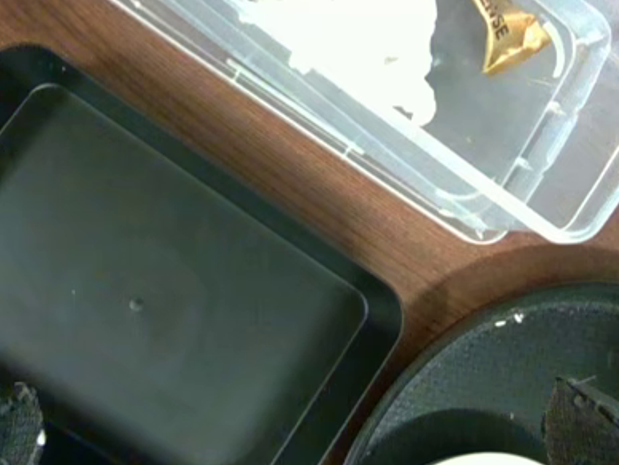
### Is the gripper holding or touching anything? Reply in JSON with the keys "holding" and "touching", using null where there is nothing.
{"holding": null, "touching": null}

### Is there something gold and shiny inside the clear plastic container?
Yes, there is a shiny gold item inside the clear container.

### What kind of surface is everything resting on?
Everything is resting on a brown surface with a wood grain.

### How far ahead along the tool axis is the shallow black tray located at (137, 304) from the TCP?
Approximately 19 cm

